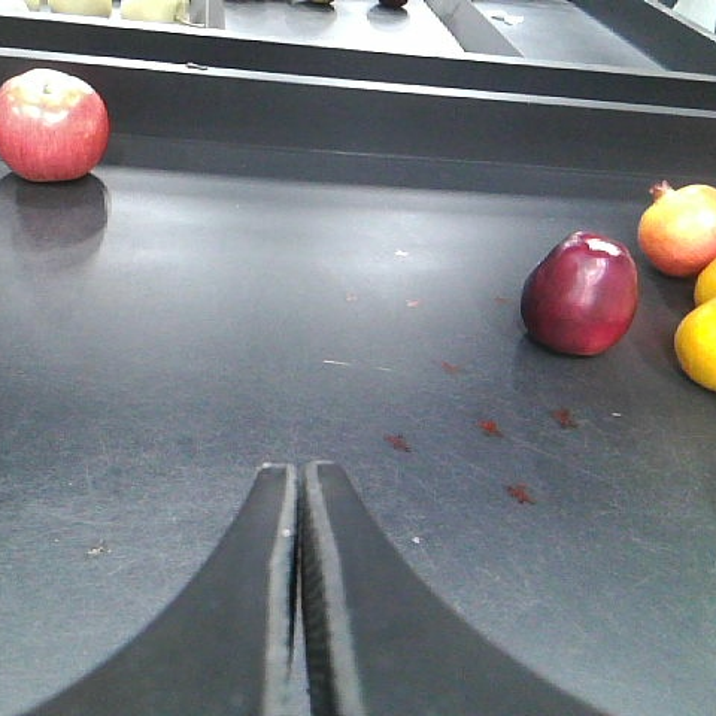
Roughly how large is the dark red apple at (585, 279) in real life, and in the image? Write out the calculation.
Actual span ≈ 8.5 cm
Edges: (562, 351), (600, 236)
Span in the image = √((600 - 562)² + (351 - 236)²) = 121 px
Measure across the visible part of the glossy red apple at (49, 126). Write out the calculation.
Actual span ≈ 9.8 cm
Edges: (49, 69), (49, 181)
Span in the image = 181 - 69 = 112 px
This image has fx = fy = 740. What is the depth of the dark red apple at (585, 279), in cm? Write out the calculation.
Distance = focal length · actual span / span in the image = 740 · 8.5 / 121 = 52.0 cm
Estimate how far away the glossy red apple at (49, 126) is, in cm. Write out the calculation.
Distance = focal length · actual span / span in the image = 740 · 9.8 / 112 = 64.8 cm
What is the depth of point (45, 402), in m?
0.454
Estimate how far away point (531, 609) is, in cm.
37.3
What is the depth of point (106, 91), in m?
0.758
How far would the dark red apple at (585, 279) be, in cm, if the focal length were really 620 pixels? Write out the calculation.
Distance = focal length · actual span / span in the image = 620 · 8.5 / 121 = 43.6 cm
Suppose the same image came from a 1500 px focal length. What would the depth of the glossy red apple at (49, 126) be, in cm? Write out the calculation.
Distance = focal length · actual span / span in the image = 1500 · 9.8 / 112 = 131.3 cm
